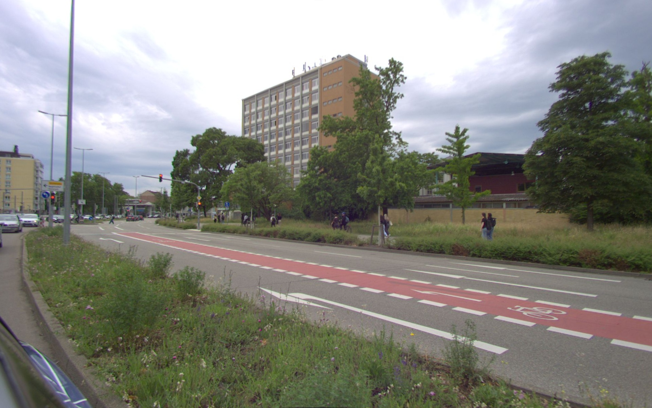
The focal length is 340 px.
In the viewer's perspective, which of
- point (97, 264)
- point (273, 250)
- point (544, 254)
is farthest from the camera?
point (273, 250)

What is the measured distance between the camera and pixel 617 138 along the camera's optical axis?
720 inches

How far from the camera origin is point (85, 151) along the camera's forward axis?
56.6 meters

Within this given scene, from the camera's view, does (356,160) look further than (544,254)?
Yes

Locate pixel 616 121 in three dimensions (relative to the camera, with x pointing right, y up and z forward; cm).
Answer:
(1735, 463, 1991)

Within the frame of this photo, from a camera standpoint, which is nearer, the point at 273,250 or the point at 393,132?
the point at 273,250

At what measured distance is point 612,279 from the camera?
917 centimetres

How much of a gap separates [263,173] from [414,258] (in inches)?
1181

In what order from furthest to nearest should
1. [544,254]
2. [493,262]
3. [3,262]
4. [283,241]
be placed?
[283,241], [493,262], [544,254], [3,262]

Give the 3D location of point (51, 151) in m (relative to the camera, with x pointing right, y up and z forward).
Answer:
(-29.80, 5.58, 37.51)

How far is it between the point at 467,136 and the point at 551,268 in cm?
1580

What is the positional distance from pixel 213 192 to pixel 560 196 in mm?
60834

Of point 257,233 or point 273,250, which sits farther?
point 257,233

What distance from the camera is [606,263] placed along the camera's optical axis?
10.7 metres

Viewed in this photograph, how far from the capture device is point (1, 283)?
718 centimetres

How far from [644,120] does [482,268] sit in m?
21.2

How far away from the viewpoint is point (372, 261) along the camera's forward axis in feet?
41.7

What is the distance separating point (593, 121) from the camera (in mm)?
19840

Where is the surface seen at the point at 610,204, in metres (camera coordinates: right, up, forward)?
(16.29, -0.06, 19.05)

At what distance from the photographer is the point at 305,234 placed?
22104 millimetres

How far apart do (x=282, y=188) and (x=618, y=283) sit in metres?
34.3

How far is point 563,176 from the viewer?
20.1 metres

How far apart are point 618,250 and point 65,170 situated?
1952 cm
